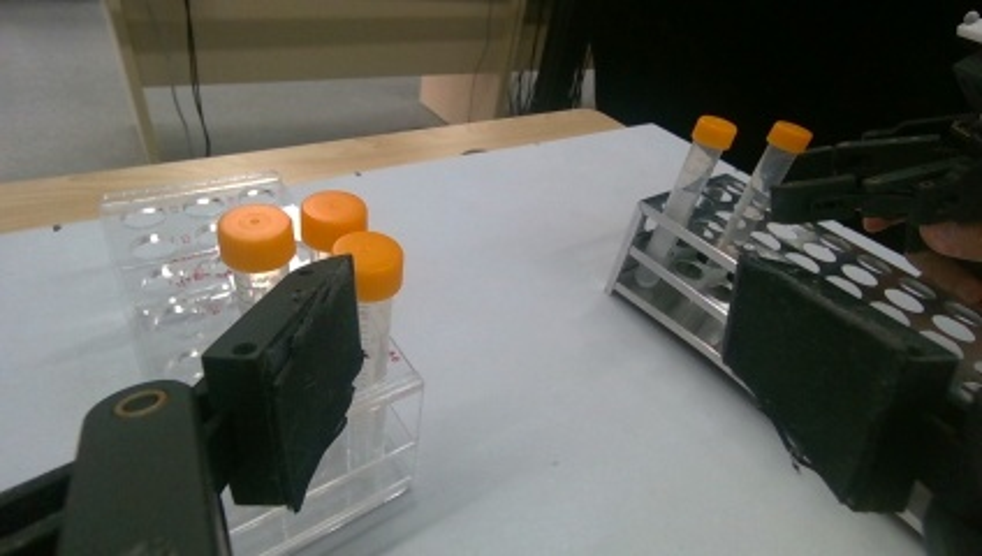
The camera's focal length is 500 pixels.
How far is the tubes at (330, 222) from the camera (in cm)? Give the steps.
Physical size ≈ 2.0 cm
Endpoints: (302, 222), (367, 222)
Apparent size = 367 - 302 = 65 px
Distance from the camera = focal length * physical size / apparent size = 500 * 2.0 / 65 = 15.4 cm
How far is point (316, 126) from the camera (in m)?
2.002
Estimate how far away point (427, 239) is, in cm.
36.2
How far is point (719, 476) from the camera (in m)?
0.250
